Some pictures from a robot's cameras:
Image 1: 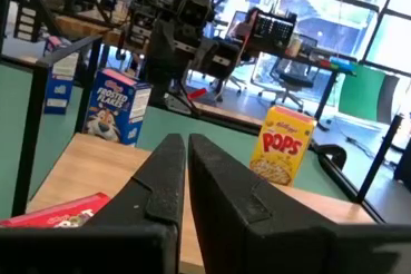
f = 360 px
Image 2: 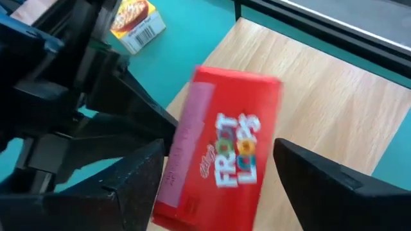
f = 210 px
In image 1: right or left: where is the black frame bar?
Left
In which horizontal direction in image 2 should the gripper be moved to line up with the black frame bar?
Right
